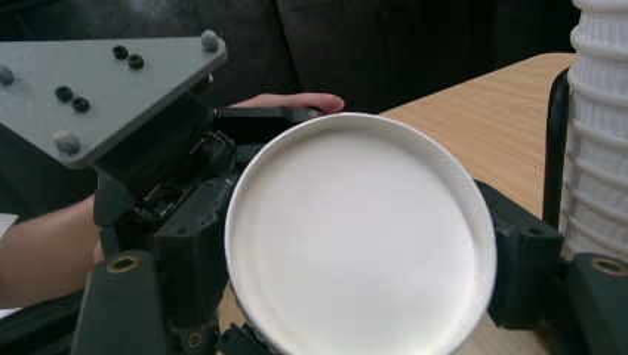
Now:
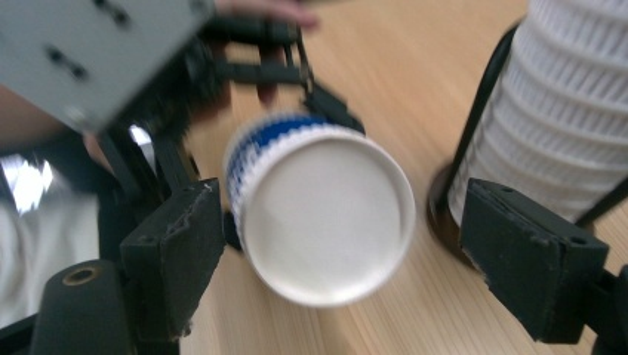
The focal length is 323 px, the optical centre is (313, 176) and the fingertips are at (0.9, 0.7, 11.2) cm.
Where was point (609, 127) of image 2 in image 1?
out of view
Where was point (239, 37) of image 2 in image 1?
[261, 125]
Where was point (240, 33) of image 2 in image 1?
[262, 116]
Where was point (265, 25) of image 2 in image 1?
[286, 110]
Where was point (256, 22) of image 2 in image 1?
[277, 109]
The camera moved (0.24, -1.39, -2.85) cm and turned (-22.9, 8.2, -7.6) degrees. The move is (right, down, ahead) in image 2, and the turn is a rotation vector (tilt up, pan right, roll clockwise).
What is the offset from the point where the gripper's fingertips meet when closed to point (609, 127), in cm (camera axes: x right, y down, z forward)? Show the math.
In image 1: out of view, so can't triangulate
Estimated depth ≈ 12.1 cm
Right of the camera = (x - centre x) × depth / focal length = (609 - 313) × 12.1 / 323 = 11.1 cm
Down from the camera = (y - centre y) × depth / focal length = (127 - 176) × 12.1 / 323 = -1.8 cm
Offset = (right, down, depth) - fingertips = (11.1, -1.8, 12.1) - (0.9, 0.7, 11.2) = (10.2, -2.5, 0.9) cm
Between the fingers? no
